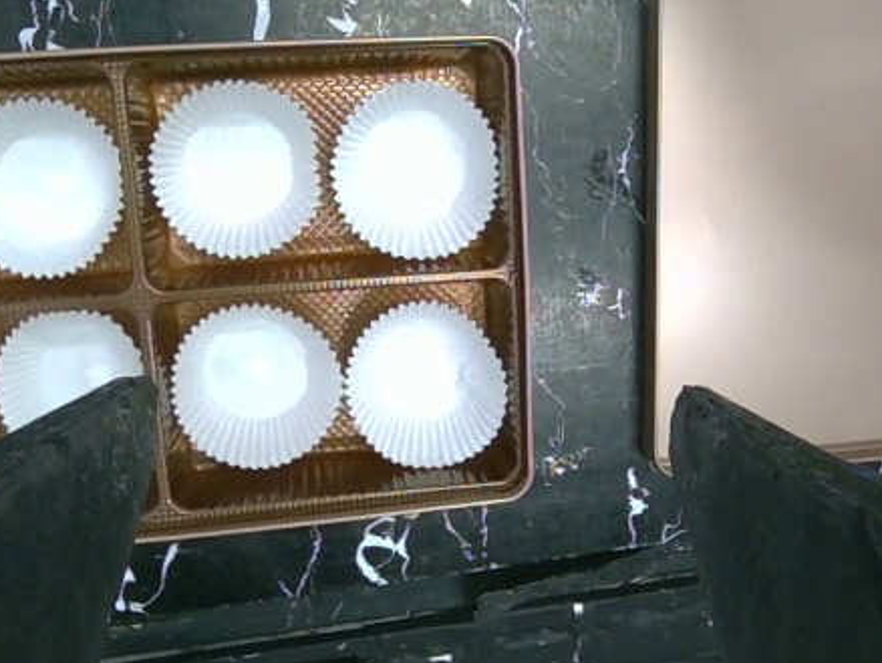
Question: Which edge of the image, left or right, is the gripper closer to than the copper lid is?
(A) right
(B) left
Answer: (B)

Question: If the gripper shifted slightly left, as seen from its camera, would its distance to the copper lid become smaller or larger?
(A) smaller
(B) larger
Answer: (B)

